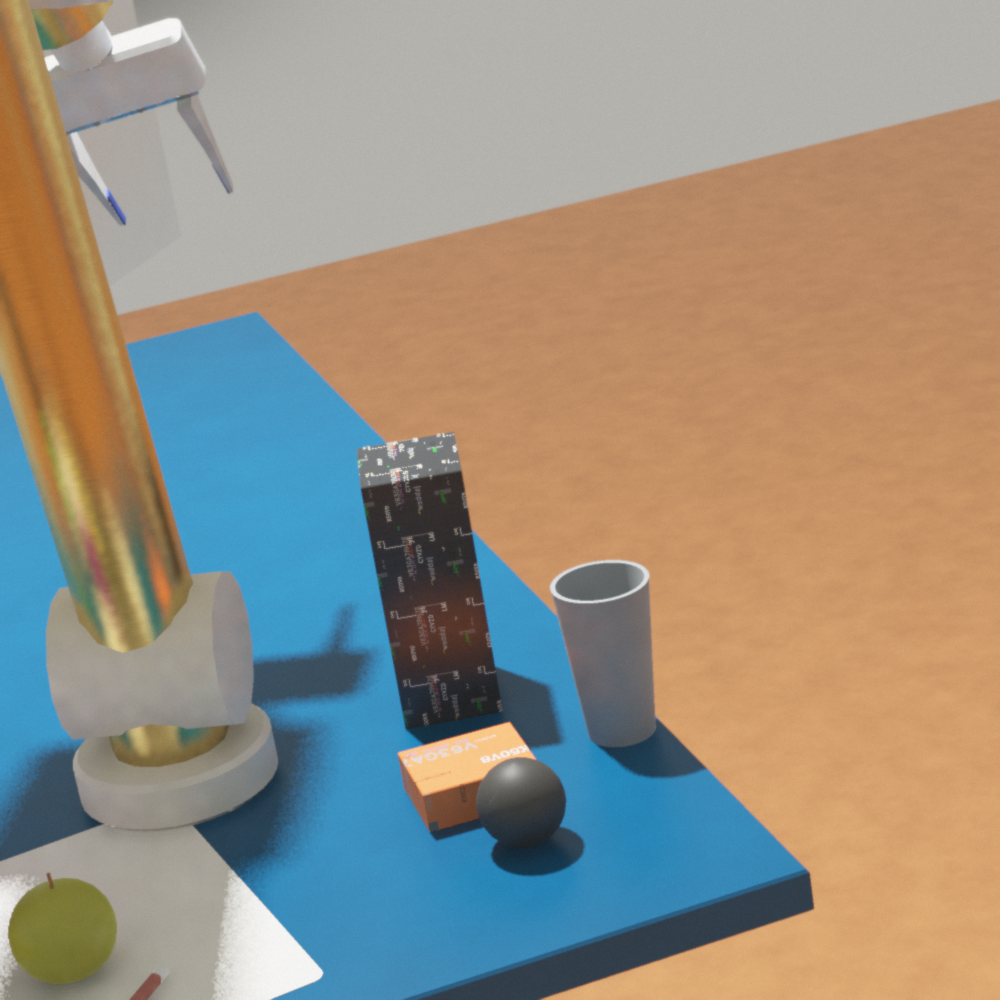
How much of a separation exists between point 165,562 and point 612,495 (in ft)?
9.788

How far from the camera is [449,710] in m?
1.783

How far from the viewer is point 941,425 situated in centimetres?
468.0

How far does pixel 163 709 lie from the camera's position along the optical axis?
1684 millimetres

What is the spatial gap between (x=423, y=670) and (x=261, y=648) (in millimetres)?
221

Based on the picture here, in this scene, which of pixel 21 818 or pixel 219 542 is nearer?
pixel 21 818

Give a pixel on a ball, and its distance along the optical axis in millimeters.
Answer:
(521, 802), 1576 millimeters

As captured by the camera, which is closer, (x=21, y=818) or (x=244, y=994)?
(x=244, y=994)

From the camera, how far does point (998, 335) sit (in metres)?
5.077

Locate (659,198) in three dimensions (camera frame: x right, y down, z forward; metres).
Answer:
(0.399, -0.754, 6.367)

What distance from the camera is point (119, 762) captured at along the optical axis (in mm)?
1727

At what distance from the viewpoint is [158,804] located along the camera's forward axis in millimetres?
1690

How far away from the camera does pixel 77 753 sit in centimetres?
175.1

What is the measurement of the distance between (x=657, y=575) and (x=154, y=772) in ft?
8.525

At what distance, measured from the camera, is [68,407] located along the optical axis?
1.574 m

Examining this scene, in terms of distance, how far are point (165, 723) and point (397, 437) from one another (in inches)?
132.85

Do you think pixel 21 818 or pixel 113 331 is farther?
pixel 21 818

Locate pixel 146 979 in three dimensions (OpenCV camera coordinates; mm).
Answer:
(-210, 285, 1516)
